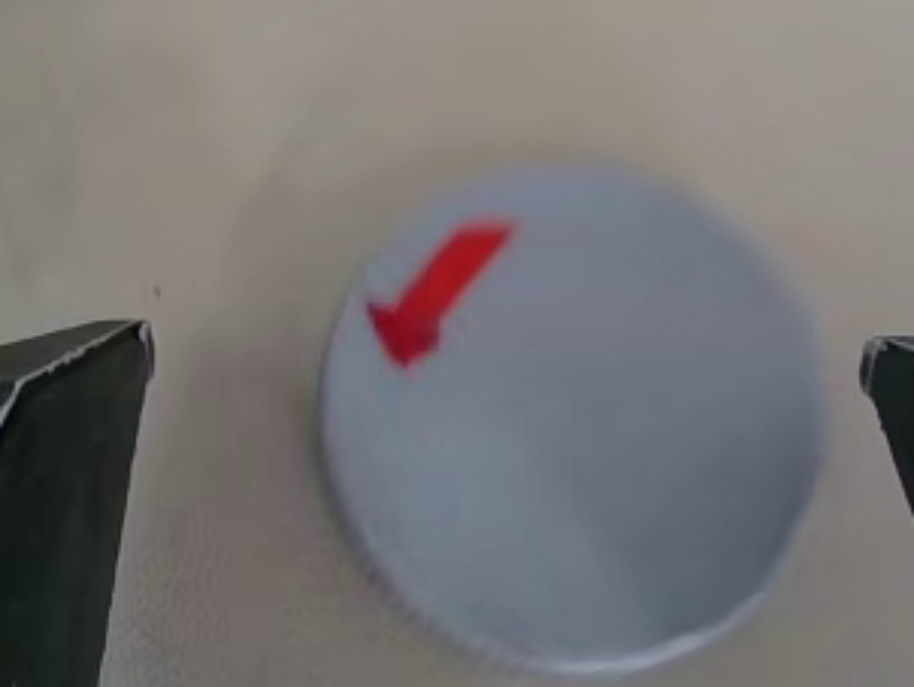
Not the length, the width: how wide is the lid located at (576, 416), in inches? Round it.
2
